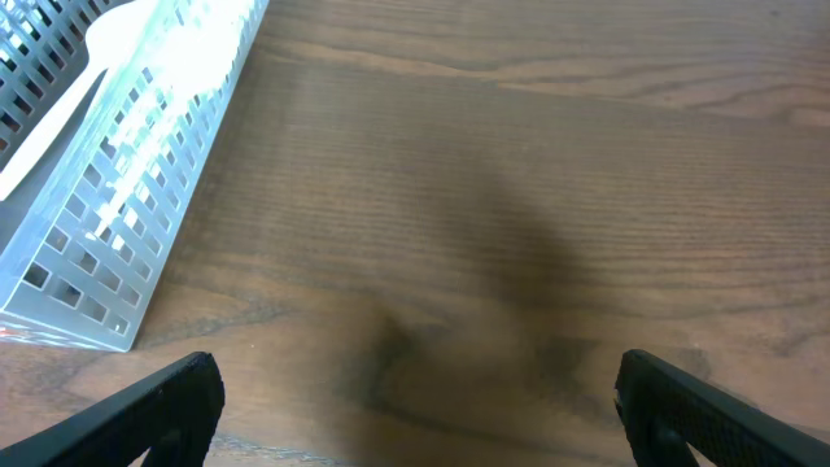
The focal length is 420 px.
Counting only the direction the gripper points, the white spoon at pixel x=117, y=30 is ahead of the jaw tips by 23.5 centimeters.
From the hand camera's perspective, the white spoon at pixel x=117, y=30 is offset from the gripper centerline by 7.8 centimeters up.
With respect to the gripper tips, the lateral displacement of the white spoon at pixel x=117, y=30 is 19.8 centimeters to the left.
